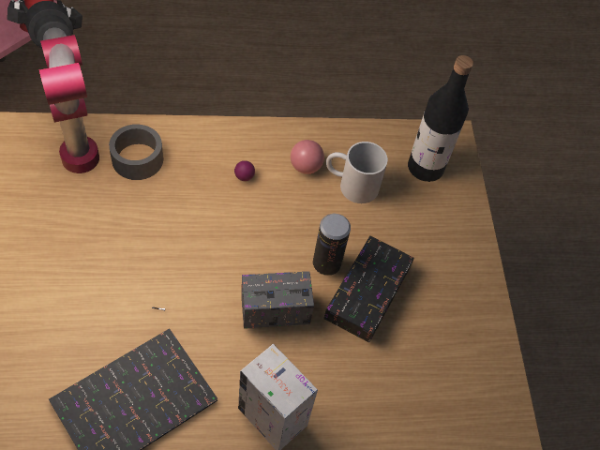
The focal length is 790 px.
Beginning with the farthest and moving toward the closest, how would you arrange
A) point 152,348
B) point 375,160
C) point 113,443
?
point 375,160 > point 152,348 > point 113,443

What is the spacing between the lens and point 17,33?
2.000 meters

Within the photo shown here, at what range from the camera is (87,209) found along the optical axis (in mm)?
1469

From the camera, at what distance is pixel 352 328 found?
53.58 inches

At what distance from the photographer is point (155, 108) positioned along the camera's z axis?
98.44 inches

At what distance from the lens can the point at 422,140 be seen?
148.8 centimetres

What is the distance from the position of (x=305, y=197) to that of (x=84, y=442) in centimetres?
59.7

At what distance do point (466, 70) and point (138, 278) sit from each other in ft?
2.220

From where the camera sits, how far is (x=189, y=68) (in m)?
2.601

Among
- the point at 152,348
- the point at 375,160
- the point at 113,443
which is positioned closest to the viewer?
the point at 113,443

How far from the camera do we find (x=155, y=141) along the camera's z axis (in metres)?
1.516

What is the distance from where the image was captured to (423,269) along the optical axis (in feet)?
4.791

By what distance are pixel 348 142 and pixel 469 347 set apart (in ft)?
1.607

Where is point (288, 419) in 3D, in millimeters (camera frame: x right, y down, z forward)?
(-17, 281, 1137)

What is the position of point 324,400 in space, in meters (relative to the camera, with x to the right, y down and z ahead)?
(0.042, 0.293, 1.309)

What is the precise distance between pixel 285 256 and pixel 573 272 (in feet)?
3.933

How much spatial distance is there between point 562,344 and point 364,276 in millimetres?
1023

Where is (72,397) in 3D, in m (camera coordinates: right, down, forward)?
(-0.361, 0.275, 1.266)

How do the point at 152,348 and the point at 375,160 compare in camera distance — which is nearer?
the point at 152,348

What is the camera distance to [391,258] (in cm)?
142.2

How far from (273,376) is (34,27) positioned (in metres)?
0.788
